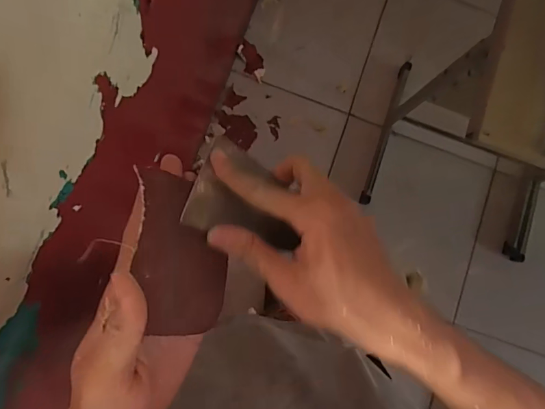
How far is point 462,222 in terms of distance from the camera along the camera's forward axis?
158.1 centimetres

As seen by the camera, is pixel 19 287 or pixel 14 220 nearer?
pixel 14 220

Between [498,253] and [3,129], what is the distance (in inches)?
65.07

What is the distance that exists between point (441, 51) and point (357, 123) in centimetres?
42.1

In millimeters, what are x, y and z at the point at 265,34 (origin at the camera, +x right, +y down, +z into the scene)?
(-28, -652, 1619)

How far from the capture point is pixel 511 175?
5.029ft

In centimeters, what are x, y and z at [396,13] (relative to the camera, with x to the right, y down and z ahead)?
(49.8, -76.9, 170.6)

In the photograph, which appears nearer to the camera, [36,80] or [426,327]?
[426,327]

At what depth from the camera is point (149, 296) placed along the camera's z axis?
0.231 m

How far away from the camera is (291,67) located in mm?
1603

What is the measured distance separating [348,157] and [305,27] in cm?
55.2

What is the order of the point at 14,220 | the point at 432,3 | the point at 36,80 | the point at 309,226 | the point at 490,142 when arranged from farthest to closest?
the point at 432,3, the point at 490,142, the point at 14,220, the point at 36,80, the point at 309,226

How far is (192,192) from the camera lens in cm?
27.0

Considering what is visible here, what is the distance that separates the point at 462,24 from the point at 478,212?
71.7 centimetres

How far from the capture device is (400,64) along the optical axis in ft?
5.357

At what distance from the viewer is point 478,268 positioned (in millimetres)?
1571

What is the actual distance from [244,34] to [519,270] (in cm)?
136.1

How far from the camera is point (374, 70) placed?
1640 millimetres

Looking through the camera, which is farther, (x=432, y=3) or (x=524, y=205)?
(x=432, y=3)

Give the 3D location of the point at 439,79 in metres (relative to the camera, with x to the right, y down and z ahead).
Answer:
(0.493, -0.368, 1.245)

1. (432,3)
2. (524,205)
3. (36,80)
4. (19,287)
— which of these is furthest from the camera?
(432,3)

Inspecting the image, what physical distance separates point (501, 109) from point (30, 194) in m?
0.857

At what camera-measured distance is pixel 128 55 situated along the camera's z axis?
0.556 meters
